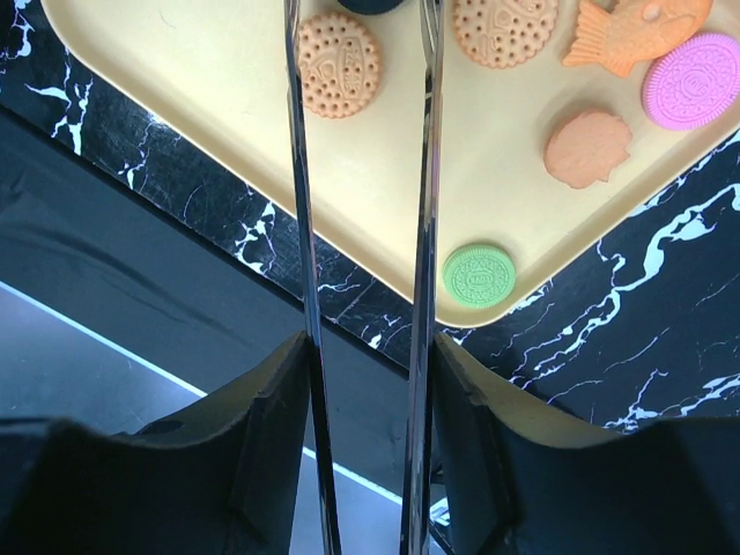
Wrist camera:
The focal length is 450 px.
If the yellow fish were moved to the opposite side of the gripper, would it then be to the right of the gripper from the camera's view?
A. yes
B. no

B. no

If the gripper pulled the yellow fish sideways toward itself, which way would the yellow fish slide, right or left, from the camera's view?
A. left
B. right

A. left

